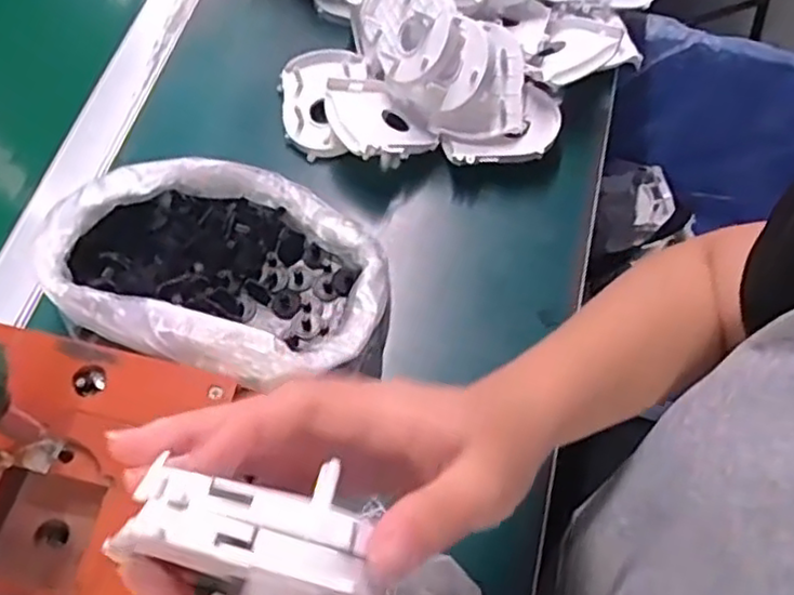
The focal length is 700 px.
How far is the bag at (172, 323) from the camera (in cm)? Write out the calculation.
Endpoints: (50, 211), (380, 321)
Actual size ≈ 22.2 cm
Apparent size = √((380 - 50)² + (321 - 211)²) = 348 px
Depth = focal length · actual size / apparent size = 700 · 22.2 / 348 = 44.7 cm
